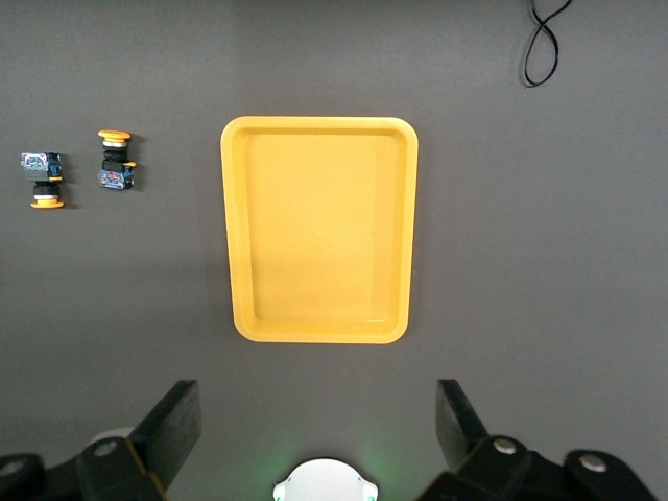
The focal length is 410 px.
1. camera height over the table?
588 mm
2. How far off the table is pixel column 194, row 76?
0 mm
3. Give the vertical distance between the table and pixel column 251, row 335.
28 mm
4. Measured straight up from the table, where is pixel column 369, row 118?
26 mm
